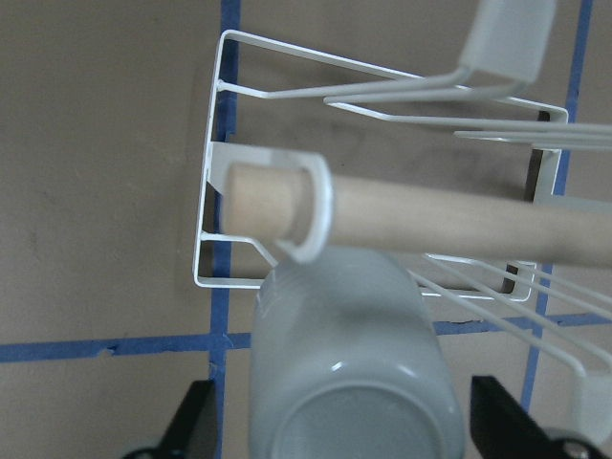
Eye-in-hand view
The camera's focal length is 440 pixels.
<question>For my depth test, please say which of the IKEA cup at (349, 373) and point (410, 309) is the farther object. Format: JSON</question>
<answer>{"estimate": "point (410, 309)"}</answer>
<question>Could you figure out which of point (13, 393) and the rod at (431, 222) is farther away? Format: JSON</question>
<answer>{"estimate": "point (13, 393)"}</answer>
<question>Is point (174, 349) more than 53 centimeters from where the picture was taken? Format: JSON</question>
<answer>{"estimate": false}</answer>
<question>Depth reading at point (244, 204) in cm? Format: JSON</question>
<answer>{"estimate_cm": 7.4}</answer>
